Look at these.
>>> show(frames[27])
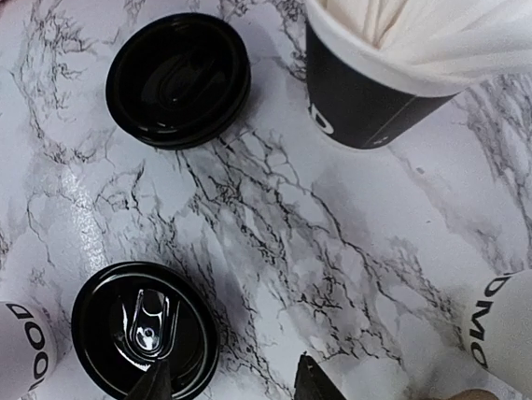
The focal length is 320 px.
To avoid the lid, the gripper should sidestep right.
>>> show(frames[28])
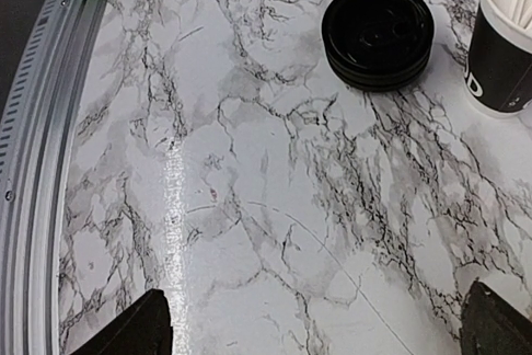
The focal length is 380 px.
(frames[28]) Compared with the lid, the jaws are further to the left in the image.
